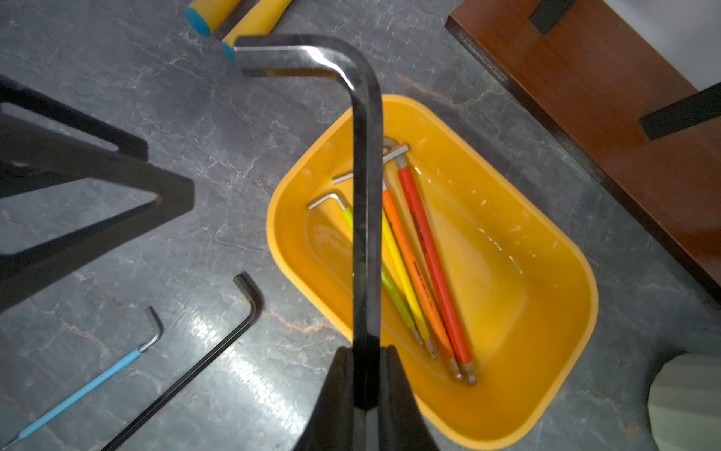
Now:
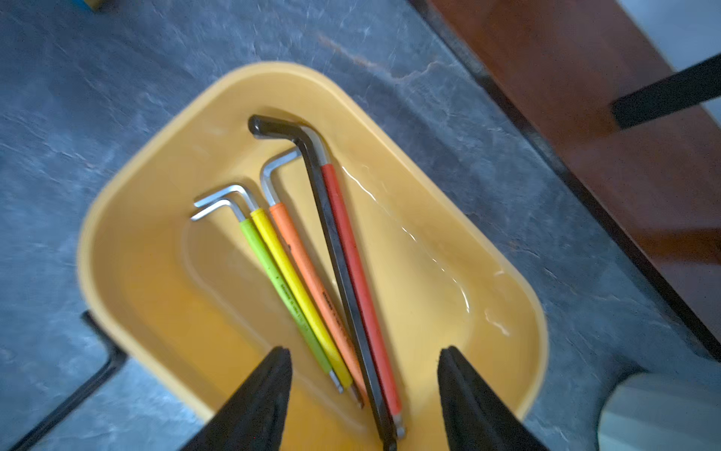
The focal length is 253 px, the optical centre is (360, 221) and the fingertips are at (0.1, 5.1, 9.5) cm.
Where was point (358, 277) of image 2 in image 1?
[434, 251]
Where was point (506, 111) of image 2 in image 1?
[547, 127]
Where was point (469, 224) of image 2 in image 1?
[530, 205]
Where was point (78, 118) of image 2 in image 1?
[231, 139]
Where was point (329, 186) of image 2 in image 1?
[406, 183]
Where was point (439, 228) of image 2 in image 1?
[499, 211]
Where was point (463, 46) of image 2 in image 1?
[509, 78]
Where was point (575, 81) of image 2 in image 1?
[606, 102]
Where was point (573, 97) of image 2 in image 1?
[606, 114]
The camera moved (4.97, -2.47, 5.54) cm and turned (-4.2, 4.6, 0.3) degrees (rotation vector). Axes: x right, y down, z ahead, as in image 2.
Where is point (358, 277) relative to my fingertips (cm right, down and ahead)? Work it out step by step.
Same point in image 1: (434, 251)
Lens distortion: small
With the camera's turn undone = (434, 251) rotated by (4.2, -4.6, -0.3) degrees = (412, 232)
Shift in x = 412 - 358 = 54 px
Pixels from centre = 412 - 360 = 52 px
Depth = (focal length * move right - pixels from centre * move ahead) / shift = (253 * 4.97 - 52 * 5.54) / 54 = (1257.41 - 288.08) / 54 = 969.33 / 54 = 18.0 cm
Right of the camera ~ -0.1 cm
Down from the camera ~ 3.7 cm
Offset = (right, down, depth) - fingertips = (-0.1, 3.7, 18.0) - (0.1, 5.1, 9.5) = (-0.2, -1.4, 8.5) cm
Between the fingers? no
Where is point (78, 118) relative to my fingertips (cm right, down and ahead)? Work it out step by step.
Same point in image 1: (231, 139)
Lens distortion: small
With the camera's turn undone = (231, 139) rotated by (4.2, -4.6, -0.3) degrees = (200, 114)
Shift in x = 200 - 78 = 122 px
Pixels from centre = 200 - 360 = -160 px
Depth = (focal length * move right - pixels from centre * move ahead) / shift = (253 * 4.97 - (-160) * 5.54) / 122 = (1257.41 - (-886.4)) / 122 = 2143.81 / 122 = 17.6 cm
Right of the camera ~ -19.7 cm
Down from the camera ~ -6.7 cm
Offset = (right, down, depth) - fingertips = (-19.7, -6.7, 17.6) - (0.1, 5.1, 9.5) = (-19.8, -11.8, 8.1) cm
Between the fingers? no
